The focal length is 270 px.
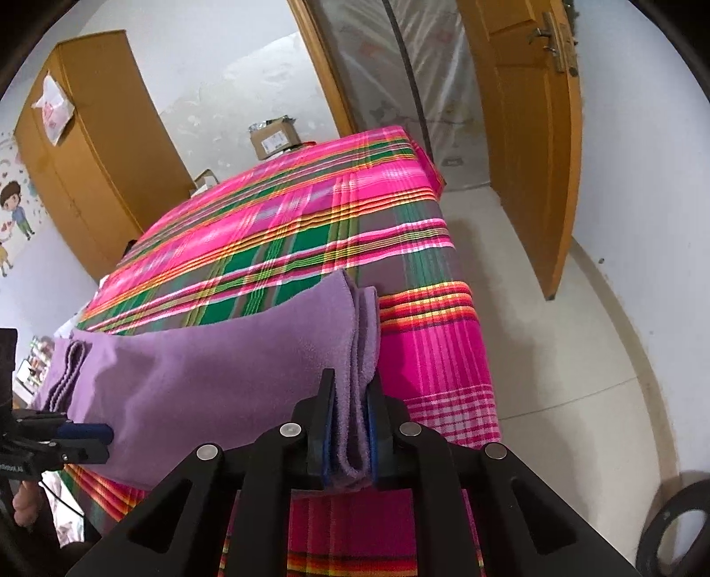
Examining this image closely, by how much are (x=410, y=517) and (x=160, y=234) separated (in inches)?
27.10

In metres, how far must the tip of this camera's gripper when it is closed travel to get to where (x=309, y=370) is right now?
0.030

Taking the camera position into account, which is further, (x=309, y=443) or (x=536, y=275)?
(x=536, y=275)

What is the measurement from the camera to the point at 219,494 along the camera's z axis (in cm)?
5.4

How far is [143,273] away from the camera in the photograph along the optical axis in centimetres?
37.5

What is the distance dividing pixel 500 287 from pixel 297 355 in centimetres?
108.8

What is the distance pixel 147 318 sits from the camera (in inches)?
10.16

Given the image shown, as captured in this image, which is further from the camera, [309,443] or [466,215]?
[466,215]

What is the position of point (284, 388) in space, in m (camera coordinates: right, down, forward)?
(-0.038, 0.045, 0.143)

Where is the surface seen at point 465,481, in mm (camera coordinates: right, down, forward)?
(32, 51, 63)

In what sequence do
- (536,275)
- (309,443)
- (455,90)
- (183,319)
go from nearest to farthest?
(309,443) → (183,319) → (536,275) → (455,90)

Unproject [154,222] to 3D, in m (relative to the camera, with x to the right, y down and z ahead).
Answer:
(-1.021, -0.427, 1.078)

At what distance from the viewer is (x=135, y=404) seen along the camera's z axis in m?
0.158

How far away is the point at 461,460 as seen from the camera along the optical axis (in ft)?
0.222

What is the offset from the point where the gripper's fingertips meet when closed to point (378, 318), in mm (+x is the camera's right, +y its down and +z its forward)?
(12, -30, 15)

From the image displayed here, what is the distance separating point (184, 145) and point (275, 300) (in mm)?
1675

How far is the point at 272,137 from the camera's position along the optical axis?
110.3cm

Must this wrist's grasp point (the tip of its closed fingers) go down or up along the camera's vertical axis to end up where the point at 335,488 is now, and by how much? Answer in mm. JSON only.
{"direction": "down", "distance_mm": 38}

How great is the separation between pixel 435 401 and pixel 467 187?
6.154ft

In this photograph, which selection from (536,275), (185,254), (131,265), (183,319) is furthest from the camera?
(536,275)

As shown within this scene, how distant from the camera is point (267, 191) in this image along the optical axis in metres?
0.403

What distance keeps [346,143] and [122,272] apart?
1.892 ft

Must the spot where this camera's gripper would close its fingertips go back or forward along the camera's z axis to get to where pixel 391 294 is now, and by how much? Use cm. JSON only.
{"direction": "forward", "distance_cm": 3.9}

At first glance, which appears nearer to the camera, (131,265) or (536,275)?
(131,265)

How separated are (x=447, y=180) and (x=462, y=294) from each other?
5.786 feet

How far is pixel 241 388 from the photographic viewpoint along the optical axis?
150 millimetres

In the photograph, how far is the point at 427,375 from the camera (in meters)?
0.126
